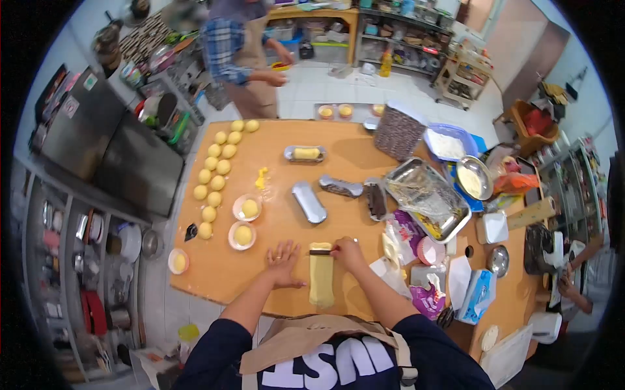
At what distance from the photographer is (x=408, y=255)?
568mm

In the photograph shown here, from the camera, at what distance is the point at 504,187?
0.50 metres

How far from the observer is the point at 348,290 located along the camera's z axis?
563 millimetres

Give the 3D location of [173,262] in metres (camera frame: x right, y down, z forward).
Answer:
(-0.515, 0.213, 0.556)

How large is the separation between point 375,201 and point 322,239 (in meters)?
0.20

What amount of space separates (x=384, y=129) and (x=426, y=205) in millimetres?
287

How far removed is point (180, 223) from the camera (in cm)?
63.8

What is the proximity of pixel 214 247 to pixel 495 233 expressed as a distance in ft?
3.34

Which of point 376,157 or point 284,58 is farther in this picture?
point 284,58

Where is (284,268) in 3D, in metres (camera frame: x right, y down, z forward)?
(-0.095, 0.191, 0.553)

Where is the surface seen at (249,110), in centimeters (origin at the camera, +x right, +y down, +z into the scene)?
(-35.4, -47.8, 92.0)

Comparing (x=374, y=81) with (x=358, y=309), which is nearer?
(x=358, y=309)

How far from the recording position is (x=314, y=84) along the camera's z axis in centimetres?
177.3

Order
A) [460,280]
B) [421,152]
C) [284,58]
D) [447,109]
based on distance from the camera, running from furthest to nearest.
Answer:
[447,109] > [284,58] > [421,152] > [460,280]

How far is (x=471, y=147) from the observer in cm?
64.2

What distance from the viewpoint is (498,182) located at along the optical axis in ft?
1.72

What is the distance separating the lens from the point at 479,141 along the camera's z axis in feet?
2.17

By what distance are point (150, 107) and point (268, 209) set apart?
1.60 metres

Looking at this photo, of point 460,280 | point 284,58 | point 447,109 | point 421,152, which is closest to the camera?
point 460,280

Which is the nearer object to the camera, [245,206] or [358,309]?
[358,309]

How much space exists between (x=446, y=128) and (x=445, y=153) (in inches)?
4.35

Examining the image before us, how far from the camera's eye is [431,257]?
528 millimetres

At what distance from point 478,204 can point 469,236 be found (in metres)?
0.12
